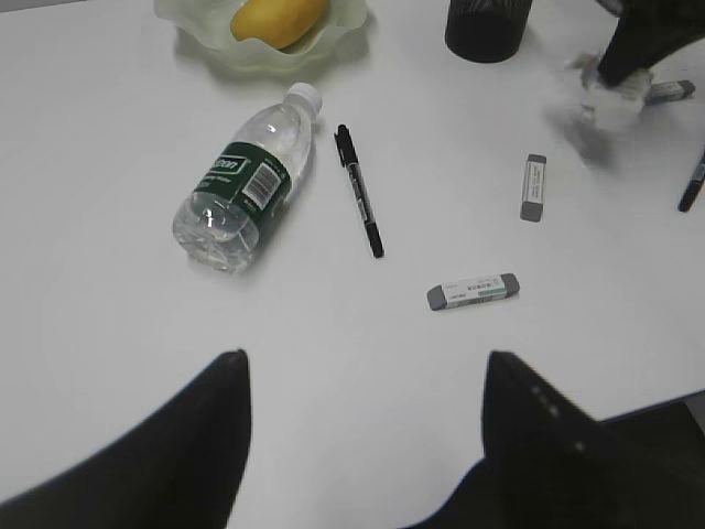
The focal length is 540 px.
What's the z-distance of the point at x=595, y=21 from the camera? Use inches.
23.1in
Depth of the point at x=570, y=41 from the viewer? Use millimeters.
566mm
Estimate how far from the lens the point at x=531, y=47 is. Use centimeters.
55.9cm
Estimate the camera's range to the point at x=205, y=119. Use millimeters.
497mm
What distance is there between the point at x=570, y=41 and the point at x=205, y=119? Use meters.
0.378m
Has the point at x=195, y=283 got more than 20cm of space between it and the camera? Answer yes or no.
yes
